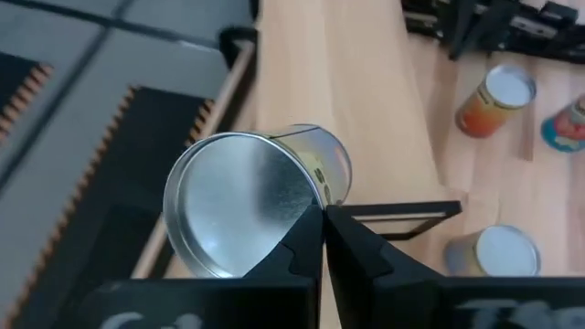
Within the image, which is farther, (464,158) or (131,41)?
(131,41)

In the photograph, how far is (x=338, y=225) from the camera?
0.087 meters

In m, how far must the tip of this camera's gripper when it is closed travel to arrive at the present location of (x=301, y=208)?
0.022

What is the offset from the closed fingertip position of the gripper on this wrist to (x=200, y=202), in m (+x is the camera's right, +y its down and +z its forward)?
(-0.053, -0.003, 0.026)

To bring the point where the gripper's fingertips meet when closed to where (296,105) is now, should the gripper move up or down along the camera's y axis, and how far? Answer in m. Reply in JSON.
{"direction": "up", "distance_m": 0.092}

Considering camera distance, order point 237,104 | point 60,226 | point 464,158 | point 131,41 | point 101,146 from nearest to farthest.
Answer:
1. point 464,158
2. point 237,104
3. point 60,226
4. point 101,146
5. point 131,41

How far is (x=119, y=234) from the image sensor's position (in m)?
1.148

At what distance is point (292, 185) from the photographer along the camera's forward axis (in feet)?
0.423

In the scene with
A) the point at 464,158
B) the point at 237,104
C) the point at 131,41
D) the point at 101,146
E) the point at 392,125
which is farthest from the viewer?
the point at 131,41

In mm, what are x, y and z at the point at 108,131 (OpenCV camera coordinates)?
(-908, -177, 1427)

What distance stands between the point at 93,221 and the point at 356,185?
4.347ft

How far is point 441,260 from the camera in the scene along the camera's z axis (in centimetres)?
41.8

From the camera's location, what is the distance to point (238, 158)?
12.8 cm

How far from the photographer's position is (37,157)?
141.1 centimetres

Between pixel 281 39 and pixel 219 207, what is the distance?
1.017 ft

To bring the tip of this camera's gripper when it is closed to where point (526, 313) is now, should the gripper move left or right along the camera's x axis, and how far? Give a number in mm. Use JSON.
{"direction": "right", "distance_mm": 19}

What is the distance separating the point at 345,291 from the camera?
81 millimetres

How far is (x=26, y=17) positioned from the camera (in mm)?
1753

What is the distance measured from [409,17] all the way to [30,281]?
165.2 centimetres

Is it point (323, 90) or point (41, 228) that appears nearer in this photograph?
point (323, 90)

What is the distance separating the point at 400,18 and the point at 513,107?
19.0 centimetres

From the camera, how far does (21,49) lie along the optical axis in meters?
1.667

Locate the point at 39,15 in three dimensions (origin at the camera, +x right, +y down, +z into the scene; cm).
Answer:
(-152.4, -90.4, 175.1)

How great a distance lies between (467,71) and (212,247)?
1.810 ft

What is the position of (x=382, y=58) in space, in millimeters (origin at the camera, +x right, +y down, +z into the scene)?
(108, -135, 365)

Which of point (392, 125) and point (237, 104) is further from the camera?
point (237, 104)

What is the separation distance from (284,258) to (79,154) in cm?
168.9
